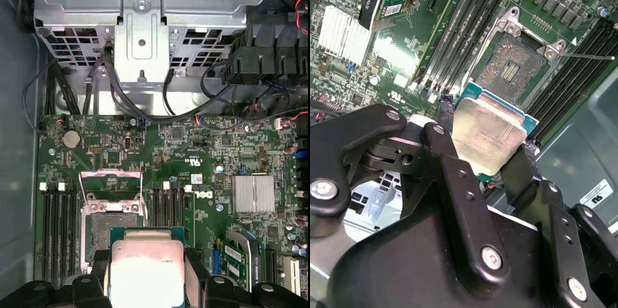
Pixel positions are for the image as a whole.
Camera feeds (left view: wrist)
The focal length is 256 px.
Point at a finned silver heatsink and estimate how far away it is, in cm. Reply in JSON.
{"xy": [253, 194], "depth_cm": 28.3}
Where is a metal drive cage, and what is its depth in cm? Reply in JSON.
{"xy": [139, 38], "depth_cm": 22.4}
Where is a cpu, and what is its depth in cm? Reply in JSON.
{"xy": [143, 267], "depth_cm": 14.0}
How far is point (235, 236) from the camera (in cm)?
24.8
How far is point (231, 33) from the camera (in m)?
0.238
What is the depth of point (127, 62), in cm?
22.2
